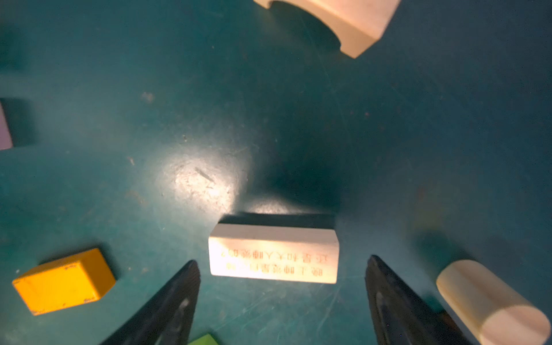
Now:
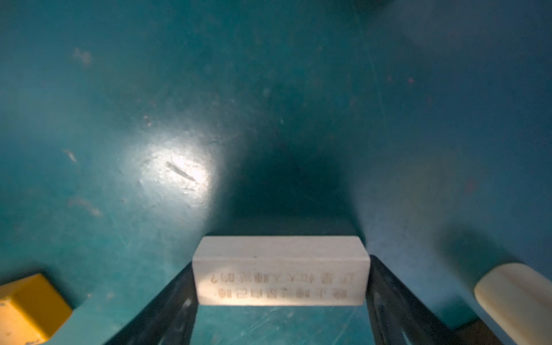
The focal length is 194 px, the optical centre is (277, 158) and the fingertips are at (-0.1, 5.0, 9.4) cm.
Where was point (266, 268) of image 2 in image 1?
[261, 247]
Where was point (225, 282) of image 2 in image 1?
[231, 257]
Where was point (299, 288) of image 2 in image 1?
[286, 265]
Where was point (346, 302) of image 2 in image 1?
[322, 279]
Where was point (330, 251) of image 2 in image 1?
[311, 238]
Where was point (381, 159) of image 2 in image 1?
[351, 170]
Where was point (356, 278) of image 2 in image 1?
[328, 259]
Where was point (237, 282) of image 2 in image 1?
[240, 257]
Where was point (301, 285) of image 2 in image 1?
[288, 263]
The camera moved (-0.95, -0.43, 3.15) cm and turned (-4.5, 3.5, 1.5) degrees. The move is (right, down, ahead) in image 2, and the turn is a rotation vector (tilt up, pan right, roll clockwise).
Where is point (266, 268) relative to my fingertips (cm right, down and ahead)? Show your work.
Same point in image 1: (261, 247)
Lens distortion: small
Without the rotation = (261, 247) rotated by (4.5, -3.5, -1.5) degrees = (252, 230)
Disparity in y = 230 - 268 = -38 px
Pixels from centre = 230 - 158 = 72 px
Depth = (focal length * move down - pixels from centre * move ahead) / disparity = (194 * (-0.43) - 72 * 3.15) / (-38) = (-83.42 - 226.8) / (-38) = -310.22 / (-38) = 8.2 cm
Right of the camera: about -0.5 cm
Down from the camera: about 4.3 cm
Offset = (right, down, depth) - fingertips = (-0.5, 4.3, 8.2) - (-0.1, 5.0, 9.4) = (-0.4, -0.7, -1.2) cm
Would the fingertips close on that exact spot? maybe
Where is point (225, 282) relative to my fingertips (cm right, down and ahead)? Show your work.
Same point in image 1: (231, 257)
Lens distortion: small
Without the rotation = (231, 257) rotated by (4.5, -3.5, -1.5) degrees = (223, 241)
Disparity in y = 241 - 282 = -41 px
Pixels from centre = 241 - 158 = 83 px
Depth = (focal length * move down - pixels from centre * move ahead) / disparity = (194 * (-0.43) - 83 * 3.15) / (-41) = (-83.42 - 261.45) / (-41) = -344.87 / (-41) = 8.4 cm
Right of the camera: about -2.3 cm
Down from the camera: about 5.0 cm
Offset = (right, down, depth) - fingertips = (-2.3, 5.0, 8.4) - (-0.1, 5.0, 9.4) = (-2.2, 0.0, -1.0) cm
Would the fingertips close on that exact spot? maybe
